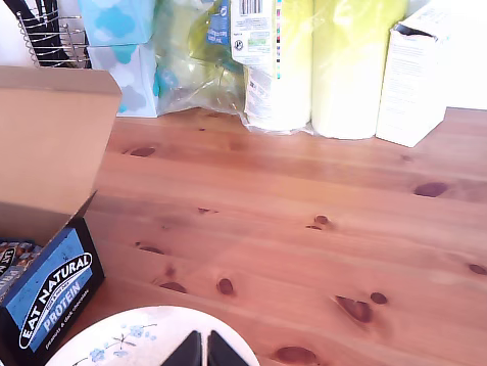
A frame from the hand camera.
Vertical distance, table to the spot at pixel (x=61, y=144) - 129mm
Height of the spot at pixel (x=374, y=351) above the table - 0mm
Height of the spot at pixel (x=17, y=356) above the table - 46mm
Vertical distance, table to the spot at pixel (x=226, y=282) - 0mm
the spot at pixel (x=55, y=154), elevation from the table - 123mm
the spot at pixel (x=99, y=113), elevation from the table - 150mm
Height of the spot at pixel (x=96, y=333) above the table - 32mm
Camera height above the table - 351mm
